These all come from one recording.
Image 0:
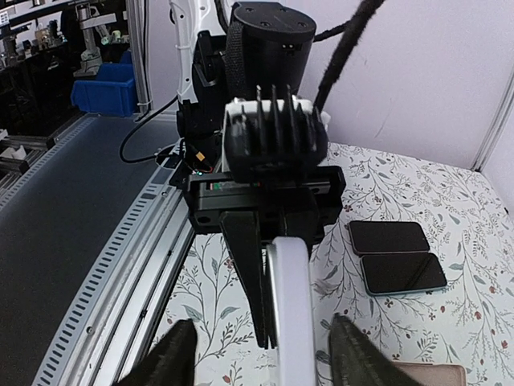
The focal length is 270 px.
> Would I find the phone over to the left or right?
right
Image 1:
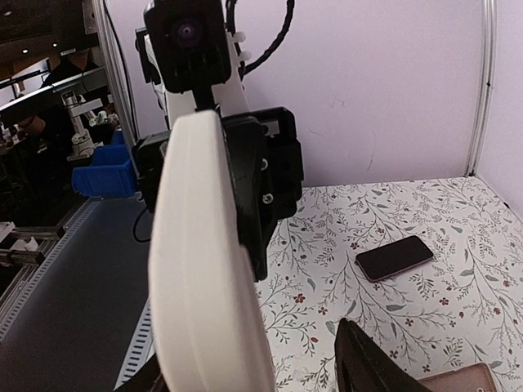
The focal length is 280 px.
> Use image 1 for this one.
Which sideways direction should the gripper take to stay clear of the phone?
left
